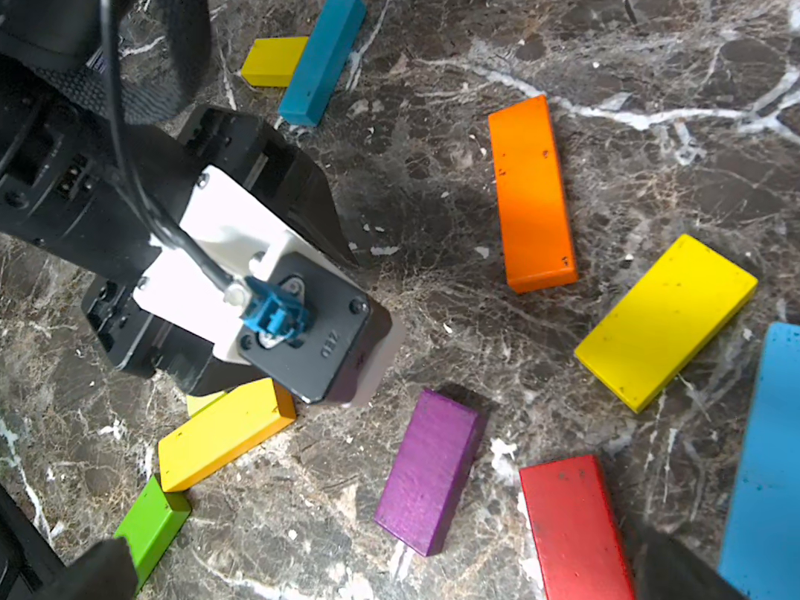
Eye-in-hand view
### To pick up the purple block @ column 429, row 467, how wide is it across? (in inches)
approximately 1.2 in

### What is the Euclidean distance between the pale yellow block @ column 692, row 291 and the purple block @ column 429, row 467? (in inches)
approximately 4.8 in

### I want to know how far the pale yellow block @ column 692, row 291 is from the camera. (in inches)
approximately 7.3 in

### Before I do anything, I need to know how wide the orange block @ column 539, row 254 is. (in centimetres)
approximately 2.9 cm

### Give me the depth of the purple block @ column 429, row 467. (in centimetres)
approximately 21.5 cm

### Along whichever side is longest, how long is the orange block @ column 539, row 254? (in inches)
approximately 3.5 in

